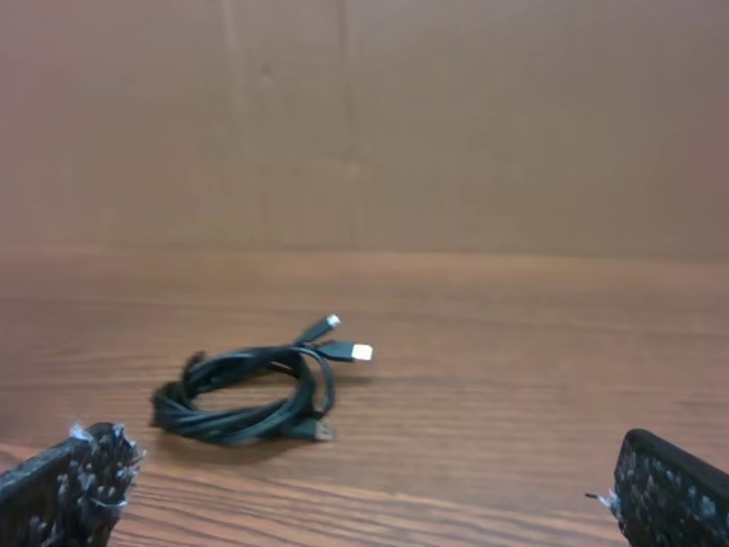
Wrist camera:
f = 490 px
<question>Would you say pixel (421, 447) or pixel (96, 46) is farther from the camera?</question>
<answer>Pixel (96, 46).</answer>
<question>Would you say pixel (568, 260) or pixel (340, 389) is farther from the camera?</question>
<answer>Pixel (568, 260).</answer>
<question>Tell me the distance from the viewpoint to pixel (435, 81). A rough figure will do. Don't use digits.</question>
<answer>Fifty-four centimetres.</answer>
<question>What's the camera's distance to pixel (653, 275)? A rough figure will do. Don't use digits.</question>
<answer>Fifty-three centimetres.</answer>
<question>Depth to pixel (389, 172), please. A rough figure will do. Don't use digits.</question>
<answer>Sixty centimetres.</answer>
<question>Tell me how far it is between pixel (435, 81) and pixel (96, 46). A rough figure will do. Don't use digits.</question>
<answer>Forty-two centimetres.</answer>
